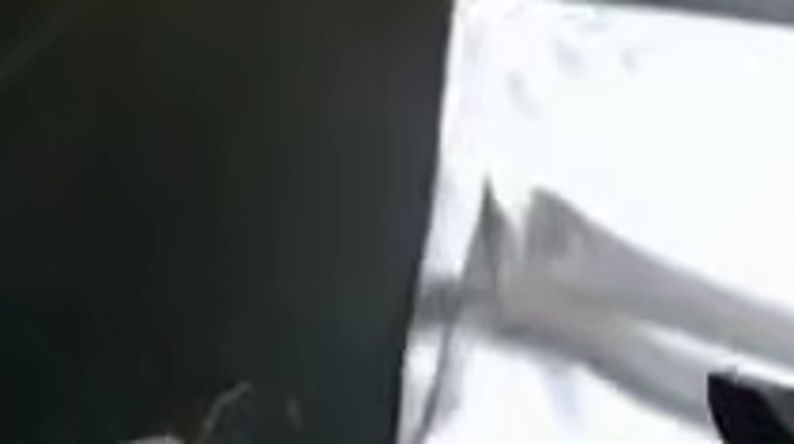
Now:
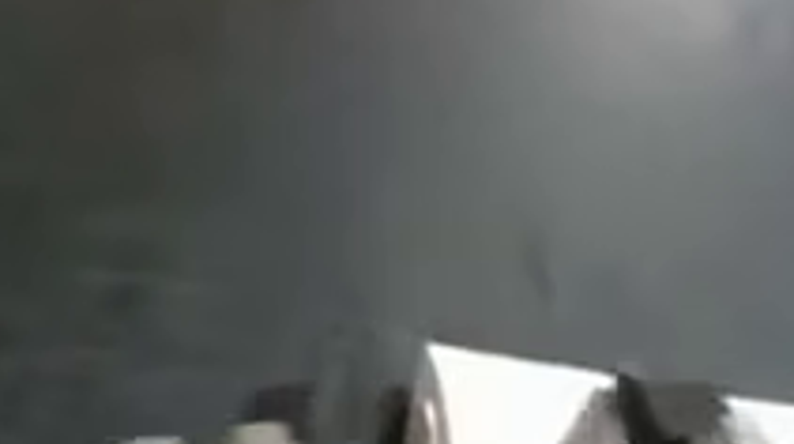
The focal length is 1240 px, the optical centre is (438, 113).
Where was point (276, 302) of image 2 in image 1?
[330, 325]
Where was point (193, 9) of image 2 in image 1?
[265, 136]
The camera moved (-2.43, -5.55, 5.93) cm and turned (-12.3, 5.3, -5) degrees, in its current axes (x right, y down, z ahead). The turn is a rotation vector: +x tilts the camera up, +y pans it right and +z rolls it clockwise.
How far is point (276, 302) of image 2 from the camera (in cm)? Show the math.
Same point in image 1: (330, 325)
Lens distortion: small
Without the rotation = (330, 325) rotated by (12.3, -5.3, 5) degrees = (208, 43)
Disparity in y = 43 − 302 = -259 px
Pixels from centre = 43 − 113 = -70 px
Depth = (focal length × move down − pixels from centre × move ahead) ÷ disparity = (1240 × (-5.55) − (-70) × 5.93) ÷ (-259) = (-6882 − (-415.1)) ÷ (-259) = -6466.9 ÷ (-259) = 25.0 cm
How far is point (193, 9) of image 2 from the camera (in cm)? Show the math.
Same point in image 1: (265, 136)
Lens distortion: small
Without the rotation = (265, 136) rotated by (12.3, -5.3, 5) degrees = (152, -156)
Disparity in y = -156 − 9 = -165 px
Pixels from centre = -156 − 113 = -269 px
Depth = (focal length × move down − pixels from centre × move ahead) ÷ disparity = (1240 × (-5.55) − (-269) × 5.93) ÷ (-165) = (-6882 − (-1595.17)) ÷ (-165) = -5286.83 ÷ (-165) = 32.0 cm
